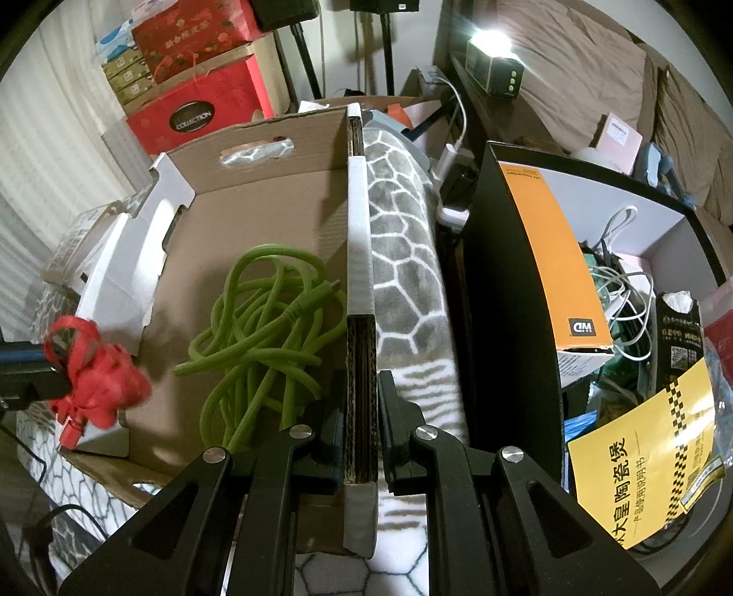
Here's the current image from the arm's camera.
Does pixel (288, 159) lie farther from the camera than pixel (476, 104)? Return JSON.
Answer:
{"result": false}
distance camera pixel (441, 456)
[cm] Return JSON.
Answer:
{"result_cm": 6.7}
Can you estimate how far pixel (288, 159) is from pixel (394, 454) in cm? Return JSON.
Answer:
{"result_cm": 22.7}
